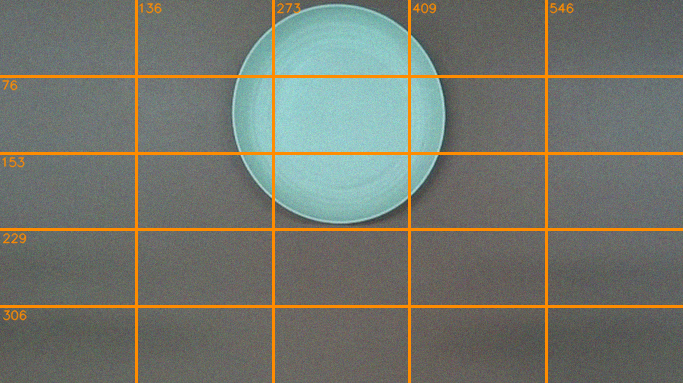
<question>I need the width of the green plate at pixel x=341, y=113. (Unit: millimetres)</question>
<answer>225</answer>
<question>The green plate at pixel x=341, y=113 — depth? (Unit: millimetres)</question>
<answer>516</answer>
